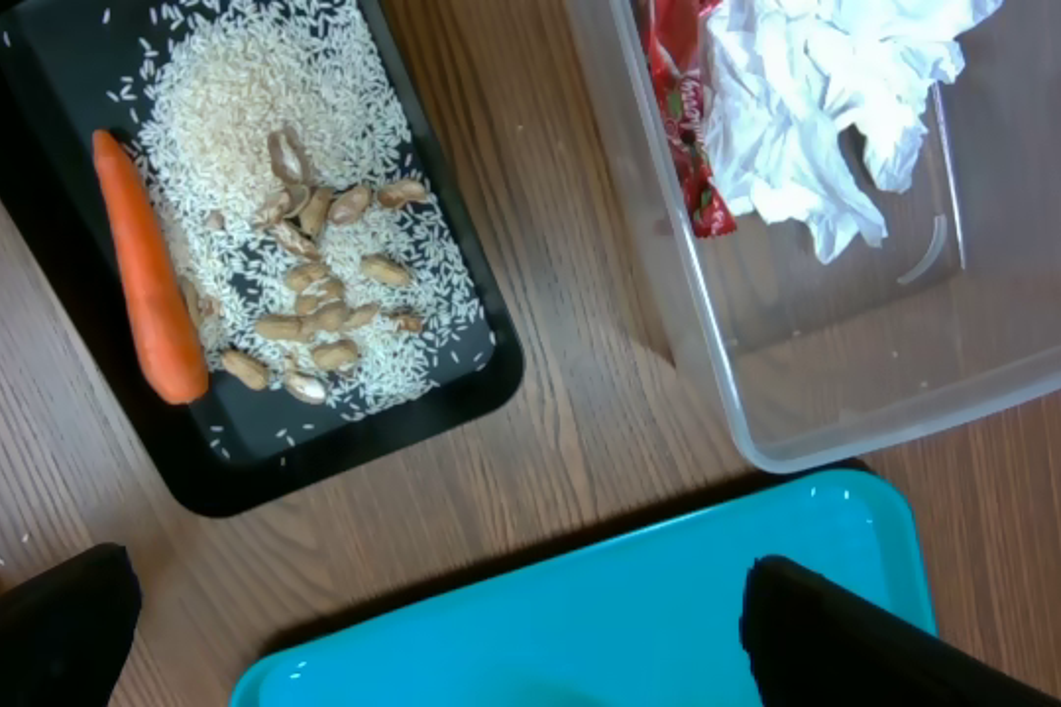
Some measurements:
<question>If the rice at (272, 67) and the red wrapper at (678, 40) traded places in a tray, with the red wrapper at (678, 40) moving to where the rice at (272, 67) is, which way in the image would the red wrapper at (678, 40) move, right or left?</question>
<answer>left</answer>
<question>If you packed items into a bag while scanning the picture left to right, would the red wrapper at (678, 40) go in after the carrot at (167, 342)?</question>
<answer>yes</answer>
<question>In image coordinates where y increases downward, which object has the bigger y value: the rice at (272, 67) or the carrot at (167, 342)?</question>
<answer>the carrot</answer>
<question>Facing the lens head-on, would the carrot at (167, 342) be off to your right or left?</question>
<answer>right</answer>
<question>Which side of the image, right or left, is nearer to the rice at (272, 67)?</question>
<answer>left</answer>
